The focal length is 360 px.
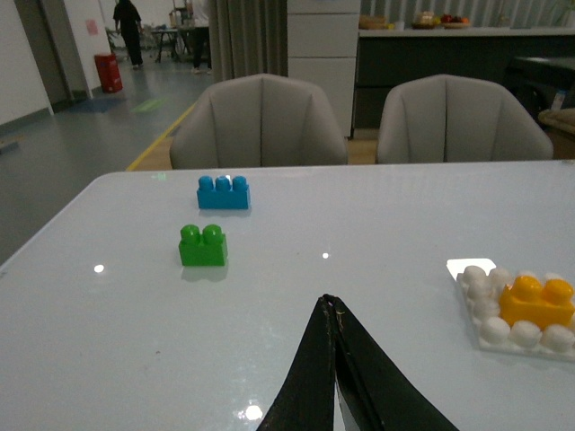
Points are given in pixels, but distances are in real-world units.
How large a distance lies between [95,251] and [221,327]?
11.03 inches

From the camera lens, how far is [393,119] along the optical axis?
985 millimetres

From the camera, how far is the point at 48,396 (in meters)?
0.359

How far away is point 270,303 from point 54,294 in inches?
11.89

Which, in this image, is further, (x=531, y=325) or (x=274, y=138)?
(x=274, y=138)

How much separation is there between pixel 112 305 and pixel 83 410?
14.8 cm

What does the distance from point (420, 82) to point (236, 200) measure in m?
0.689

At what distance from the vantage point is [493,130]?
102.0 centimetres

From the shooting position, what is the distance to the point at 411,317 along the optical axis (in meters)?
0.440

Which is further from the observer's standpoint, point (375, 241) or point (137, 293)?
point (375, 241)

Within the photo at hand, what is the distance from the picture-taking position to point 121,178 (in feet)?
2.749

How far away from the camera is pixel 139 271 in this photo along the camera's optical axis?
528mm

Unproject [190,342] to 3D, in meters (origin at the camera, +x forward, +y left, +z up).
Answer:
(0.414, 0.111, -0.141)

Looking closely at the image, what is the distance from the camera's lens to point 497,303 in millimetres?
422

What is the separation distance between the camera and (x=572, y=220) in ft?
2.082

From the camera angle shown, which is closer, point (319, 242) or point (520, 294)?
point (520, 294)

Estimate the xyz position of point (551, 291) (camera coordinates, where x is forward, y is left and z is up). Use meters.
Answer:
(0.384, -0.285, -0.076)

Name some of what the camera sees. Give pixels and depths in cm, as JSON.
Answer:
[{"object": "green brick", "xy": [204, 247], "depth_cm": 51.0}]
